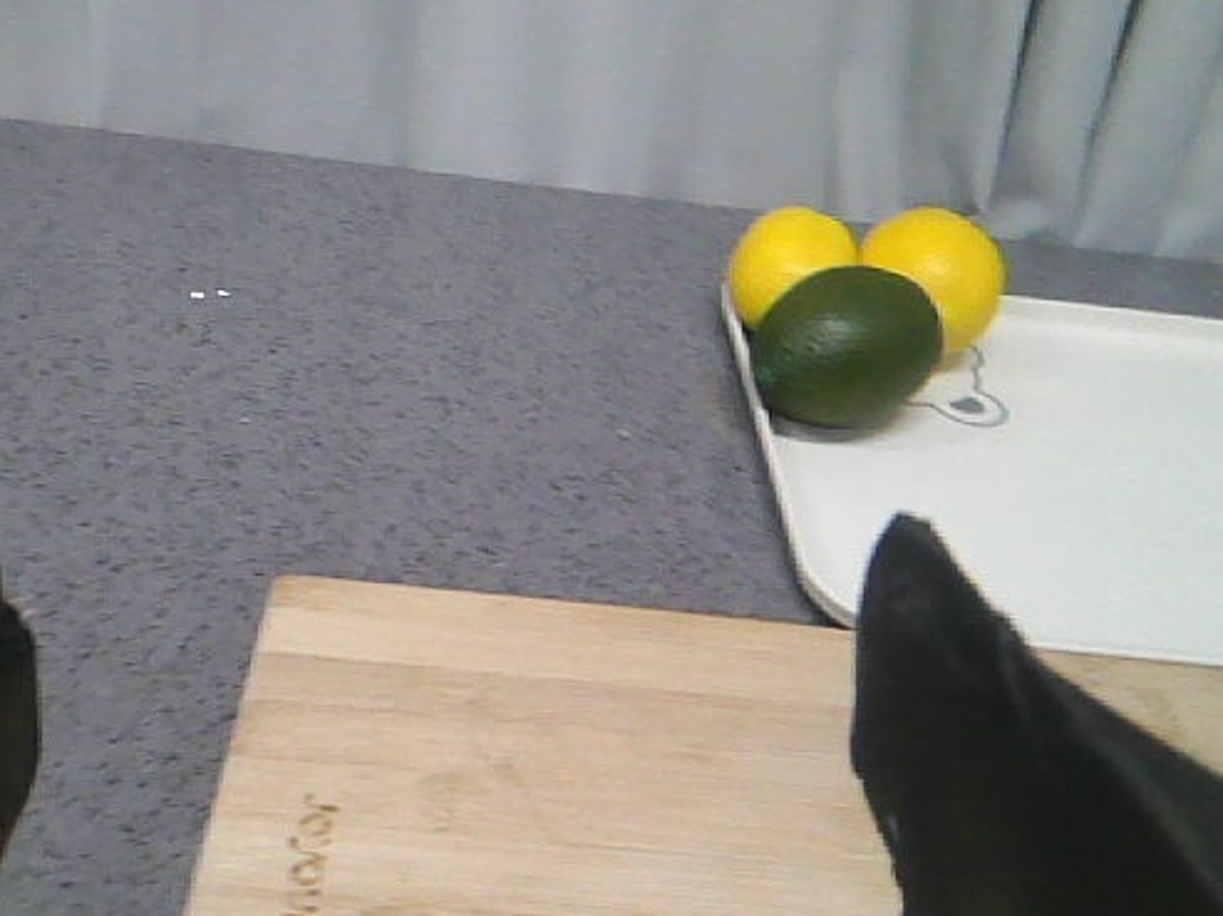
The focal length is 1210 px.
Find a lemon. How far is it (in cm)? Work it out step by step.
Position in the image: (933, 246)
Edge pixels: (897, 216), (991, 322)
Apparent span = sqrt((991 - 897)**2 + (322 - 216)**2) = 142 px
Real span ~ 6.6 cm
Distance from the camera = focal length * real span / apparent span = 1210 * 6.6 / 142 = 56.2 cm
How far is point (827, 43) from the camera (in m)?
0.668
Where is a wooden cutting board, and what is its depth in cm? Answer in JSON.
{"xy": [514, 820], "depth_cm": 31.6}
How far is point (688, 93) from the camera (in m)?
0.686
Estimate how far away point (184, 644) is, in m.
0.377
